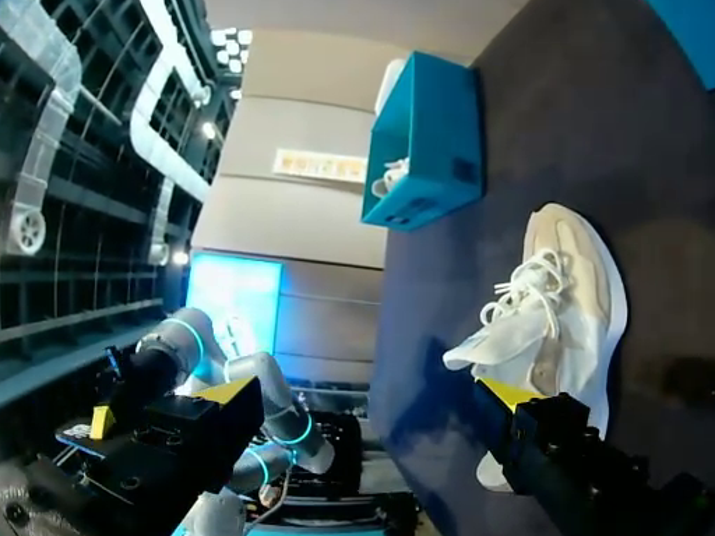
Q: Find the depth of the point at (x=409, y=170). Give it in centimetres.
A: The point at (x=409, y=170) sits about 43.5 centimetres away.
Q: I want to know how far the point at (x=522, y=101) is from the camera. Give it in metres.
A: Roughly 0.349 metres from the viewpoint.
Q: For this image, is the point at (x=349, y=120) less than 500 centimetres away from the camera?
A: Yes
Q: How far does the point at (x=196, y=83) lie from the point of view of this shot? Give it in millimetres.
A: Looks like 4420 millimetres.
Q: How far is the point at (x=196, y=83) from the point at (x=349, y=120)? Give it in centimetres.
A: About 452.8 centimetres, straight-line.
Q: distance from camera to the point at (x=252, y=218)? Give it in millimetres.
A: That's 2032 millimetres.
